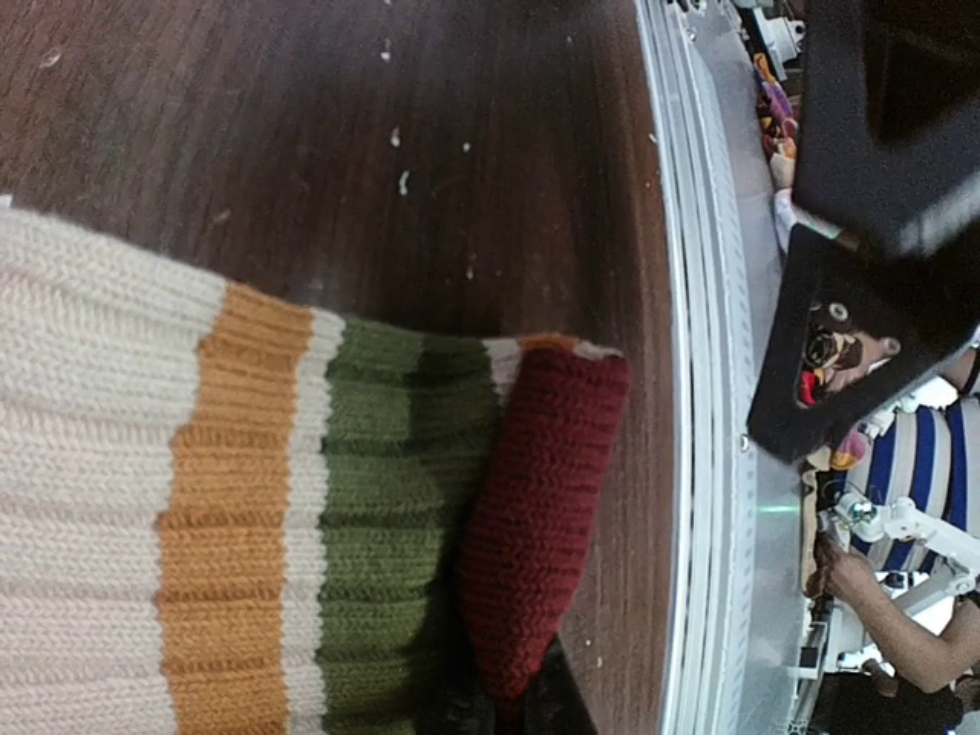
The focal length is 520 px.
(1) Left or right of the claw is the sock near [242, 473]?
Solution: With the gripper as reference, the sock near [242, 473] sits to the left.
